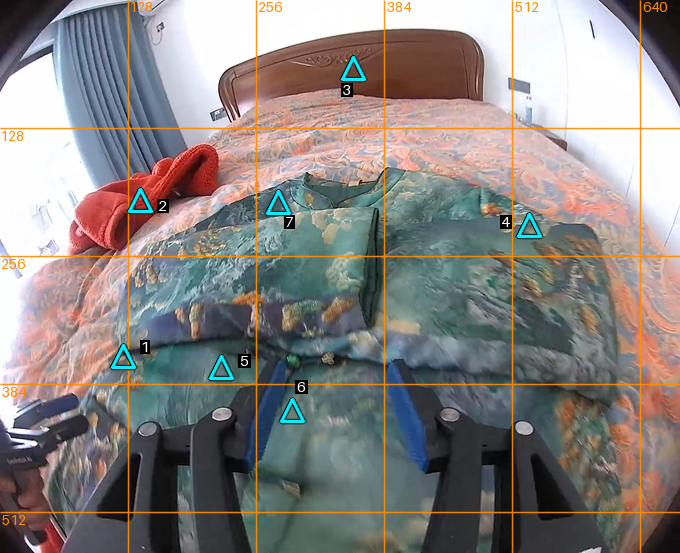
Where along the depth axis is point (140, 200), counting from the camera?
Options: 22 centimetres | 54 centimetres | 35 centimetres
54 centimetres
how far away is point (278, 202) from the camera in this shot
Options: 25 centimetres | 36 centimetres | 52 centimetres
36 centimetres
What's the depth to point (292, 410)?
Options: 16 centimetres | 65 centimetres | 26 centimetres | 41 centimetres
16 centimetres
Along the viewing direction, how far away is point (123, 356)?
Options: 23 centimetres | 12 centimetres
23 centimetres
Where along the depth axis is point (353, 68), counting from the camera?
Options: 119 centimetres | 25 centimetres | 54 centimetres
119 centimetres
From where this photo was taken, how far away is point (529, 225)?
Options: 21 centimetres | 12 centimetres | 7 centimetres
21 centimetres
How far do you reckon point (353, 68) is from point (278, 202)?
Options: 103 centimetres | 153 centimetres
153 centimetres
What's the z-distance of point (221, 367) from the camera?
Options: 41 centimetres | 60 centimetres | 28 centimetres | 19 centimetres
19 centimetres
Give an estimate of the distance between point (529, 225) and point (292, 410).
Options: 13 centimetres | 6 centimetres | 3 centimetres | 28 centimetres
28 centimetres
